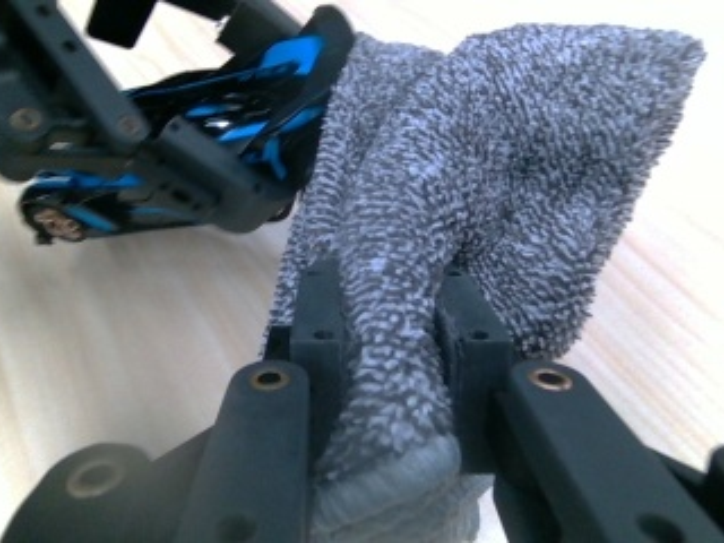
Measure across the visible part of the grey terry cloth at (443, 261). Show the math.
True span ≈ 6.8 cm
Edge pixels: (304, 196), (579, 324)
Apparent span = √((579 − 304)² + (324 − 196)²) = 303 px
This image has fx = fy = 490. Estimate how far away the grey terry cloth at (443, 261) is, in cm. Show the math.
Distance = focal length × true span / apparent span = 490 × 6.8 / 303 = 11.0 cm
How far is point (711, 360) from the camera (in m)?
0.195
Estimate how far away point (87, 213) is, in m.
0.183
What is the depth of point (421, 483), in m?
0.070
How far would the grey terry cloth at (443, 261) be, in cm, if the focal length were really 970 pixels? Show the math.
Distance = focal length × true span / apparent span = 970 × 6.8 / 303 = 21.8 cm
